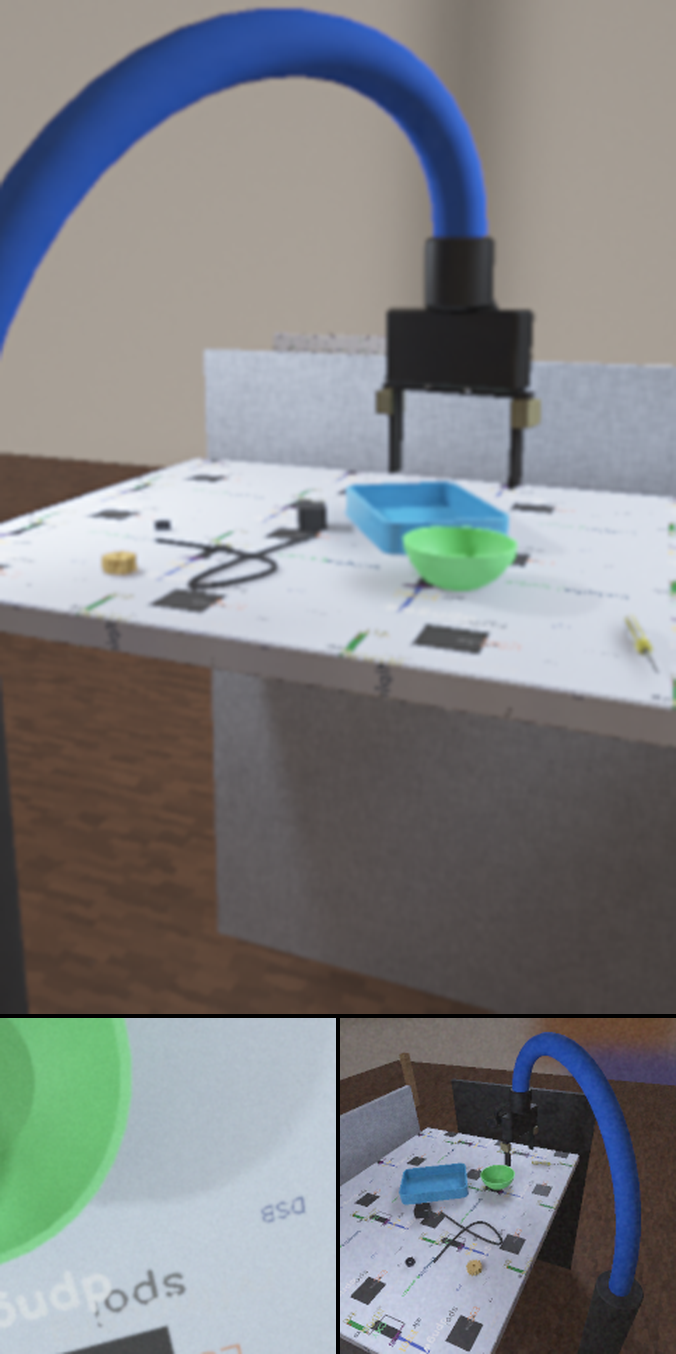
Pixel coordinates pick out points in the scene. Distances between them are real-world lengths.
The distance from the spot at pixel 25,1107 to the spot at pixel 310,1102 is 9.7 centimeters.
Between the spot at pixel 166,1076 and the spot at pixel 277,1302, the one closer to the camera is the spot at pixel 166,1076.
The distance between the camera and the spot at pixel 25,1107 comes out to 17.8 centimeters.
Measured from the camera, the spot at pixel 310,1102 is 20.8 centimeters away.
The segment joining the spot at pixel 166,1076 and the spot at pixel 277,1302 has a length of 9.7 centimeters.
